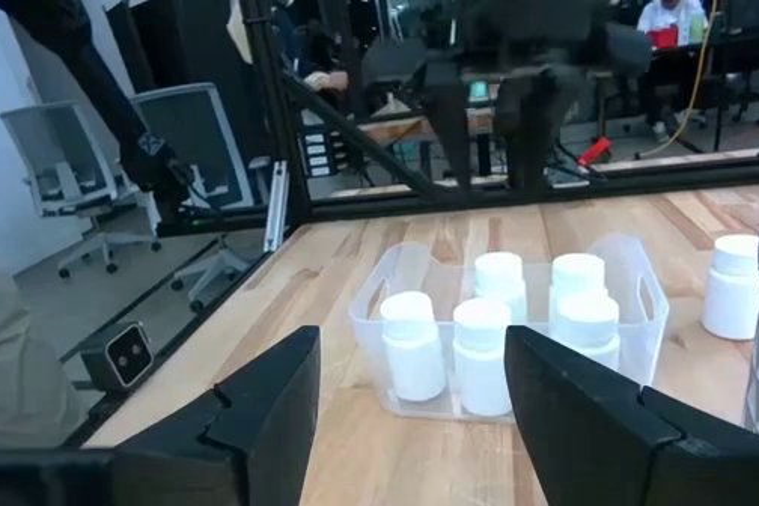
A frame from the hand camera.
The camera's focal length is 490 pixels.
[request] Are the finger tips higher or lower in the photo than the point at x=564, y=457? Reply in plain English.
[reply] The finger tips are higher in the photo.
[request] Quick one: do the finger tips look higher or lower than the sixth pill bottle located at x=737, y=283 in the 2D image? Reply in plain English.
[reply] The finger tips are lower in the 2D image.
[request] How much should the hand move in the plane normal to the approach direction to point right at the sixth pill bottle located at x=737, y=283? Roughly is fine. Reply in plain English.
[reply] Shift 25 centimeters right and 8 centimeters down.
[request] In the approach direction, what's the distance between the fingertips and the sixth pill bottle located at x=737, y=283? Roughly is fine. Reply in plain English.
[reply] Something like 23 centimeters.
